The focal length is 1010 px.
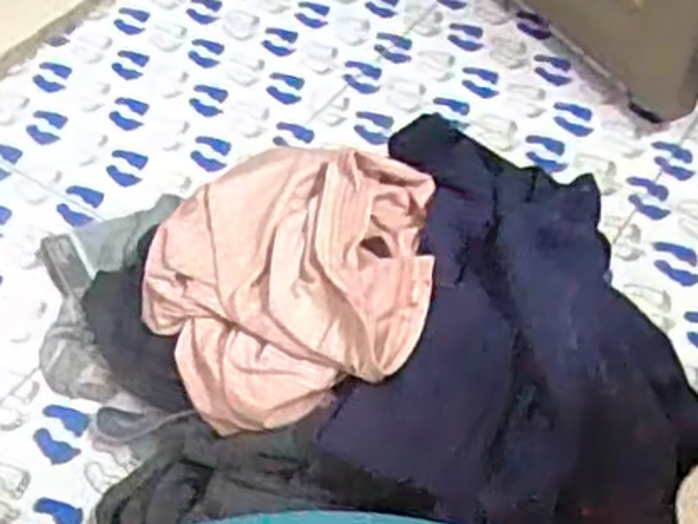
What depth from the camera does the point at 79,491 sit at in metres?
0.681

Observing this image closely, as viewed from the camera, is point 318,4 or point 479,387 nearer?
point 479,387

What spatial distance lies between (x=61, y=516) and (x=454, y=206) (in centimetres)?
34.2

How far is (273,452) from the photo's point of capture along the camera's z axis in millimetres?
595

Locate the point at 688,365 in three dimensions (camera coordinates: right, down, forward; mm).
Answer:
(258, 79, 787)

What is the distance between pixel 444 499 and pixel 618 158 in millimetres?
490

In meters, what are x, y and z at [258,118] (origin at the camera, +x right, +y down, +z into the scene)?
(-0.087, -0.138, 0.969)

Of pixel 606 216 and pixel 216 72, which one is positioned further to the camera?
pixel 216 72

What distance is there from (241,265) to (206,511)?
15.9 centimetres

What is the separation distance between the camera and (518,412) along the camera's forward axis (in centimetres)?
57.2

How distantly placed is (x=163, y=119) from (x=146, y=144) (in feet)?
0.133

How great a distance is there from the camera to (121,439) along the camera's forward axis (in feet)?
2.310

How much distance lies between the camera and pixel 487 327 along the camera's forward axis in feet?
1.973

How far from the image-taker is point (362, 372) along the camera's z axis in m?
0.571

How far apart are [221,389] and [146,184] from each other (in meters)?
0.330

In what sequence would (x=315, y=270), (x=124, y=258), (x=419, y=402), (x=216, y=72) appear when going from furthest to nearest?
(x=216, y=72) → (x=124, y=258) → (x=315, y=270) → (x=419, y=402)

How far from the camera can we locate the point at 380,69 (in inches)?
40.50

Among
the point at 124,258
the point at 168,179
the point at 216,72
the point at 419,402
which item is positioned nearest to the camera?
the point at 419,402

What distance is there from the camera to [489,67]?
3.390ft

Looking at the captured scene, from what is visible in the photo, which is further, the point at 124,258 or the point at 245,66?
the point at 245,66

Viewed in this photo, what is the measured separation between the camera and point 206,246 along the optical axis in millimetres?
676

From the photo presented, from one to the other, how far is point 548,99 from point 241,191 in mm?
414

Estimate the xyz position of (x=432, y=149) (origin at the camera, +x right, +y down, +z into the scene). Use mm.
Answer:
(62, -83, 758)
